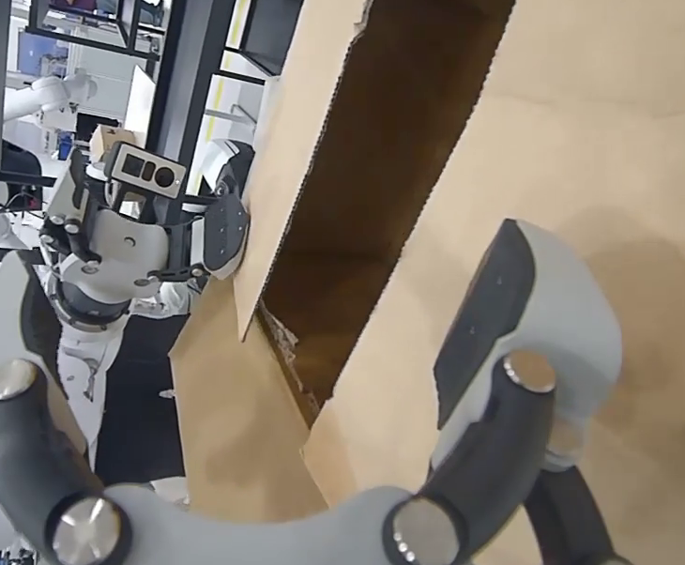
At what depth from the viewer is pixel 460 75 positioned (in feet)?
1.19

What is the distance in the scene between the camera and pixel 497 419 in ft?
0.24

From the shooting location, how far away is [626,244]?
0.13 m

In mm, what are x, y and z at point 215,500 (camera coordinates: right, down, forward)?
(-76, 128, 283)

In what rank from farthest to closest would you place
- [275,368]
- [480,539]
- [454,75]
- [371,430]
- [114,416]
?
[114,416] > [454,75] > [275,368] > [371,430] > [480,539]

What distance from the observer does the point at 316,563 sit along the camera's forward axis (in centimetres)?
6.2

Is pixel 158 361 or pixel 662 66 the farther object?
pixel 158 361

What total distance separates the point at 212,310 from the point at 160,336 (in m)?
0.51

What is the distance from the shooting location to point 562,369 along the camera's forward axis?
82 mm

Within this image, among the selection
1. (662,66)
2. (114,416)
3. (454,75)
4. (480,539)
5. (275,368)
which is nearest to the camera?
(480,539)

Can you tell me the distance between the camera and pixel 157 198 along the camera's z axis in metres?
0.37

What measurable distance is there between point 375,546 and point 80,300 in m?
0.33

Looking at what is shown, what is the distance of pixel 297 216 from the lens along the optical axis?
36.7cm

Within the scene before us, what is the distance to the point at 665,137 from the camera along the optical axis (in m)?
0.12

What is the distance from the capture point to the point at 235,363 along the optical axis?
30.6 cm

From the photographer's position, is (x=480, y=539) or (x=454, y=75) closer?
(x=480, y=539)

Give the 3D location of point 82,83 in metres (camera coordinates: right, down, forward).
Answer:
(-0.831, -0.610, 1.272)

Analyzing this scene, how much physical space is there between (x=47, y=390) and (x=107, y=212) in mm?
261

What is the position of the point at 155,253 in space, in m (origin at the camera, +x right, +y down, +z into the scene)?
(-0.135, -0.016, 0.316)

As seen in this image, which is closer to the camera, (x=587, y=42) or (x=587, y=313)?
(x=587, y=313)

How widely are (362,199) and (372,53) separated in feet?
0.39

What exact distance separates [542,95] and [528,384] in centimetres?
10.2

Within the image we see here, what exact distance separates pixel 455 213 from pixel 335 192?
0.21 meters
